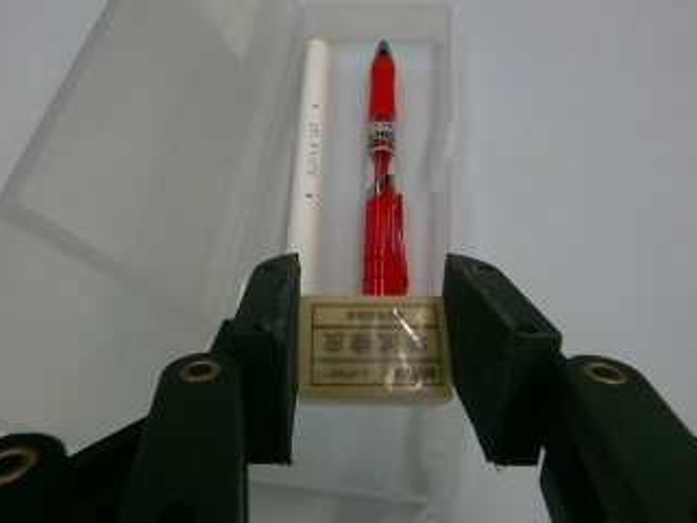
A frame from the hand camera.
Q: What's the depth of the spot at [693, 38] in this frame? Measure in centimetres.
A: Approximately 23.3 centimetres.
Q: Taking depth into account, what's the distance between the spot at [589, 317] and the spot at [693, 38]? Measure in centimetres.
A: Somewhere around 16.5 centimetres.
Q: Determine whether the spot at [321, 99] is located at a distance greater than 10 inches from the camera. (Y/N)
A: N.
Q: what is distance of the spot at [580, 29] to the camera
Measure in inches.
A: It's about 9.5 inches away.
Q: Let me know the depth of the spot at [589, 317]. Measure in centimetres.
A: That's 16.8 centimetres.
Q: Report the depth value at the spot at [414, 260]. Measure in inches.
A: 7.1 inches, roughly.
